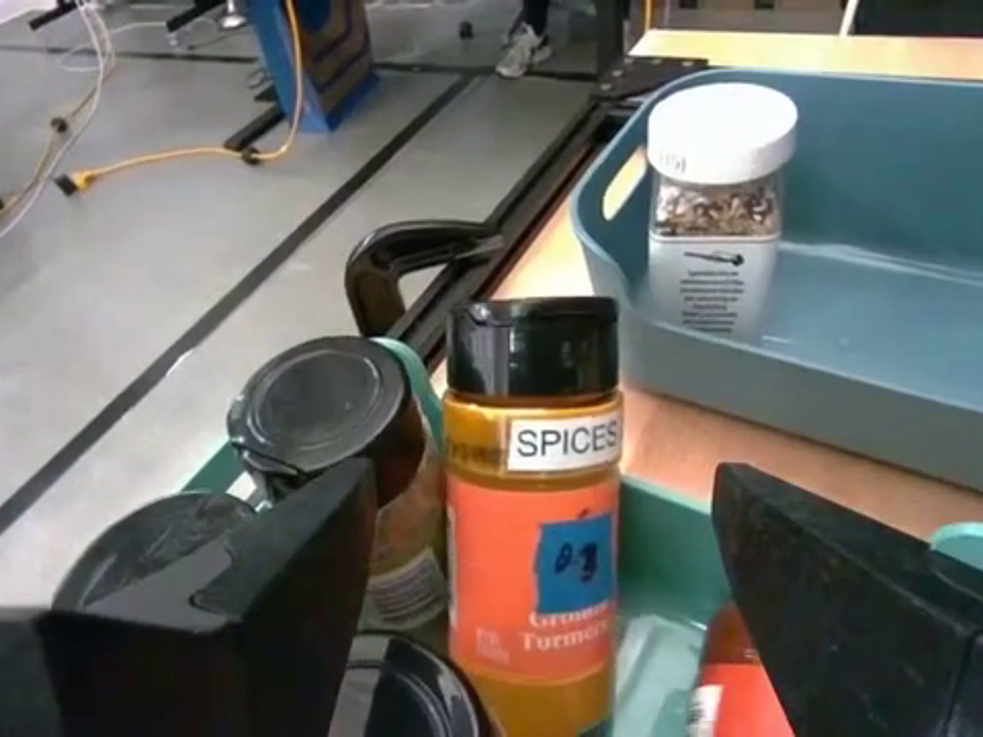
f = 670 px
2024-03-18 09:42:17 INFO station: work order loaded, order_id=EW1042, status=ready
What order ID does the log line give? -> EW1042
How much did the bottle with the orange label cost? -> I can't tell from the photo what the bottle cost.
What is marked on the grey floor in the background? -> Dark straight lines
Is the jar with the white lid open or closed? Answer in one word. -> Closed
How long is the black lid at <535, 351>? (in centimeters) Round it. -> 4 centimetres
